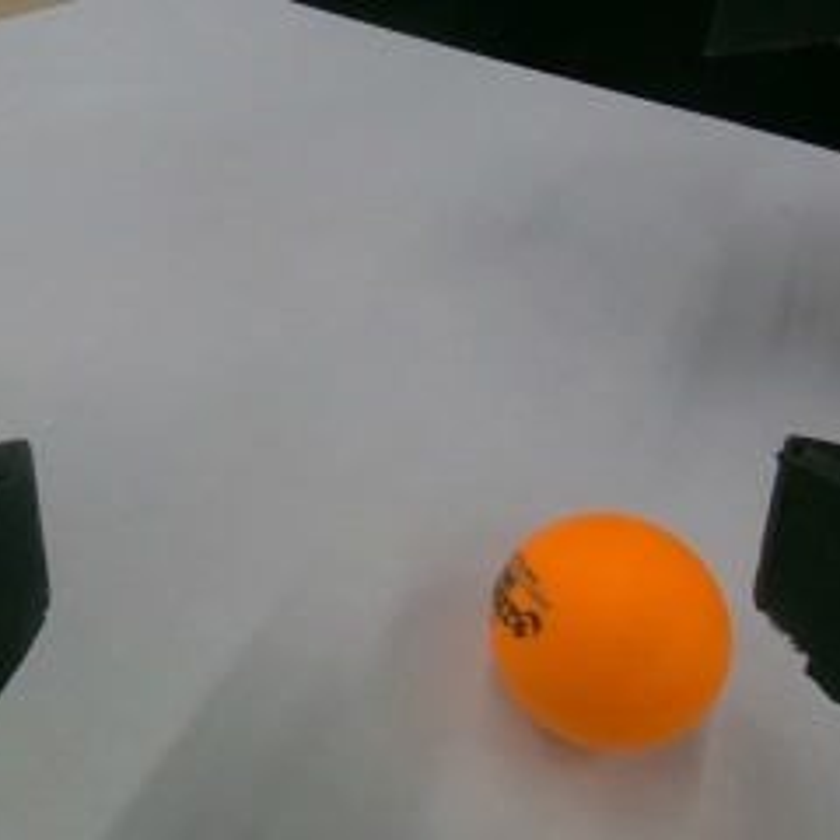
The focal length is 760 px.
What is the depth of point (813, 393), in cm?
22.7
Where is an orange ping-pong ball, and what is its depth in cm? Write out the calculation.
Pixel: (614, 628)
Endpoints: (491, 631), (729, 631)
Apparent size = 729 - 491 = 238 px
Real size: about 3.8 cm
Distance from the camera = focal length * real size / apparent size = 760 * 3.8 / 238 = 12.1 cm
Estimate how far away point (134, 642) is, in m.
0.147
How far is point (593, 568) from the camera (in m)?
0.123
